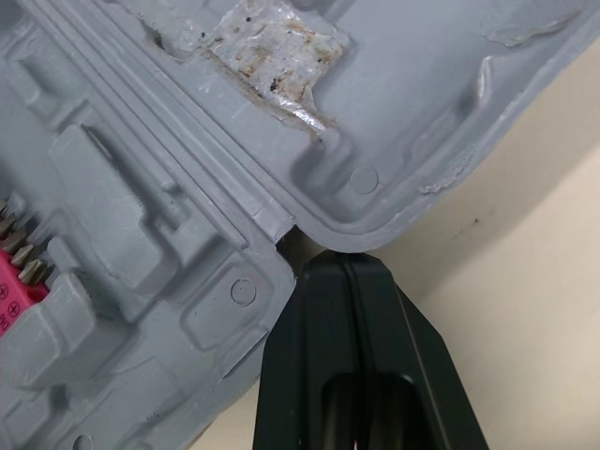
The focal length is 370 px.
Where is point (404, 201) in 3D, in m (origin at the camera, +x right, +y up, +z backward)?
(0.024, 0.005, -0.086)

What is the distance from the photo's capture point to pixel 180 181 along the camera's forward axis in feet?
0.355

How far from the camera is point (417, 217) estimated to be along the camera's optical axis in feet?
0.270

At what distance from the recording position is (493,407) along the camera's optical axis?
91 millimetres

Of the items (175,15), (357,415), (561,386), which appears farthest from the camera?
(175,15)

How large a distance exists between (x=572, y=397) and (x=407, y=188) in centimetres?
6.4

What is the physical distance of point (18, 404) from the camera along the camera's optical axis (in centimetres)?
11.4

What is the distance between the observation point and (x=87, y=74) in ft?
0.420

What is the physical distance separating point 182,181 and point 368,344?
0.074 meters

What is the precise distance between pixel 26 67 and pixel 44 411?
0.134 meters

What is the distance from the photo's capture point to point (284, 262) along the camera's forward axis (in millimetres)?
89

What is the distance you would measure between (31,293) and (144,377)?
0.154ft

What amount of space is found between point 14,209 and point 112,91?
0.186 ft

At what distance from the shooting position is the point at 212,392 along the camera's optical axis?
3.49 inches

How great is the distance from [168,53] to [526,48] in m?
0.109

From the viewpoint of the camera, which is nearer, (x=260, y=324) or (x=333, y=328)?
(x=333, y=328)

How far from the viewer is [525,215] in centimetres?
9.9

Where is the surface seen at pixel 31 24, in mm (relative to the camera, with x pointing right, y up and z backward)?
(-116, 85, -156)

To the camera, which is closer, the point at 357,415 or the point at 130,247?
the point at 357,415

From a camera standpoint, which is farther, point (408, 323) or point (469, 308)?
point (469, 308)

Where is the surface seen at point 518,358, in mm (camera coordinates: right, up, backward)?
(55, -34, -92)

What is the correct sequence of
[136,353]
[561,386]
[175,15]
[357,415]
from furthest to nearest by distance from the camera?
[175,15] → [136,353] → [561,386] → [357,415]

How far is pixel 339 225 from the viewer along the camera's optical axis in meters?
0.090
